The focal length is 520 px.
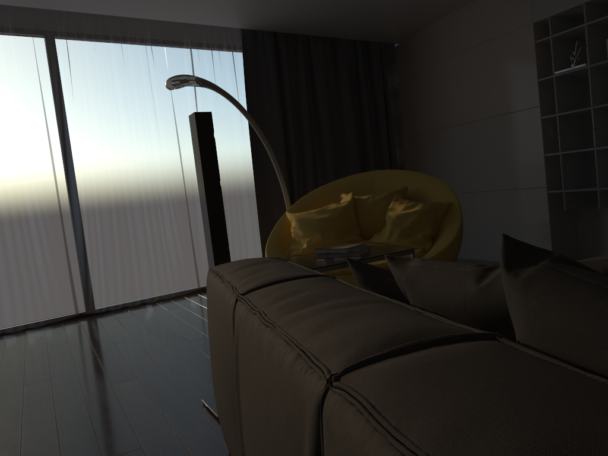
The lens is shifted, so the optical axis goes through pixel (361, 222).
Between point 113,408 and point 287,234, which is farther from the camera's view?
point 287,234

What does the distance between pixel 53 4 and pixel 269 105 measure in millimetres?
2006

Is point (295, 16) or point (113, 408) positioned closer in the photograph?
point (113, 408)

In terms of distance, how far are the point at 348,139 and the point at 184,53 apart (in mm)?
1911

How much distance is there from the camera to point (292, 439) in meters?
0.77

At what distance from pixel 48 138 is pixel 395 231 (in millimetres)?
3081

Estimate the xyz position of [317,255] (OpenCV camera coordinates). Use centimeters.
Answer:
(-21, 16, 253)

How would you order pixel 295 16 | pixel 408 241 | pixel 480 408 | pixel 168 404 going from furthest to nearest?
pixel 295 16, pixel 408 241, pixel 168 404, pixel 480 408

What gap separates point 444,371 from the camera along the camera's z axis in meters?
0.58

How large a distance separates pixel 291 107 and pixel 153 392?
3.54m

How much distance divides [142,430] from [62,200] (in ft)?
10.1

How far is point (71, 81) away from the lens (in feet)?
14.8

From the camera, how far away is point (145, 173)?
16.2 feet

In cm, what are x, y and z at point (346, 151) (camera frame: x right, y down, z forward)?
(-17, -81, 593)

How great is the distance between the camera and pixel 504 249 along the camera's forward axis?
732mm

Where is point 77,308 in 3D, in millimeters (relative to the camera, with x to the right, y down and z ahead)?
(-2479, 747, 4558)

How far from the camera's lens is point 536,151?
4576 millimetres

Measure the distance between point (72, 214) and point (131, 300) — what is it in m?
0.92

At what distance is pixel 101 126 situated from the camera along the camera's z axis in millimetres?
4653

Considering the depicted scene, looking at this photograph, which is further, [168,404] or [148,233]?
[148,233]

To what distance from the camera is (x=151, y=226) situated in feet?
16.3

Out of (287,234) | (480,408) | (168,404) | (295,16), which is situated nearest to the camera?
(480,408)

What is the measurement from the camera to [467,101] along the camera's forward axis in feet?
17.0
